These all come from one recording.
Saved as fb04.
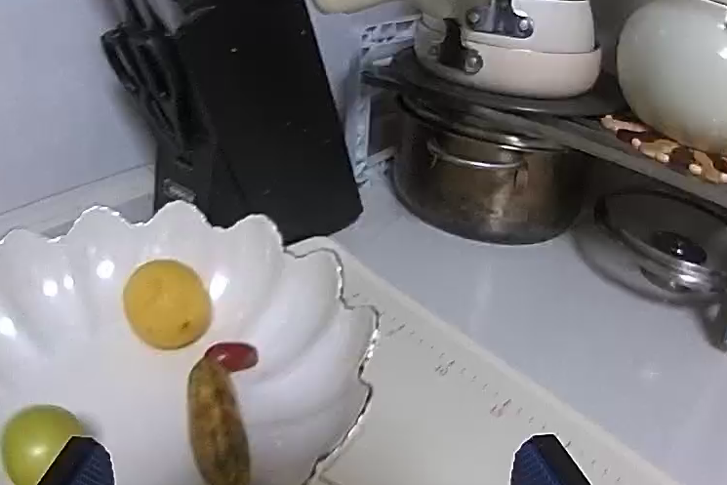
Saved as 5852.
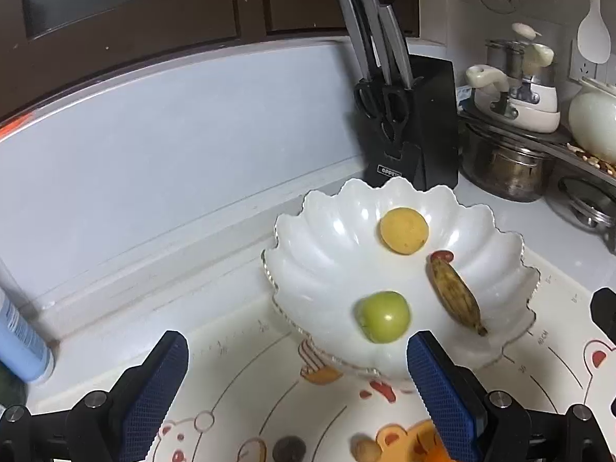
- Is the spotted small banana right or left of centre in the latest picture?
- right
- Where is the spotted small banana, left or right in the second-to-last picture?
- left
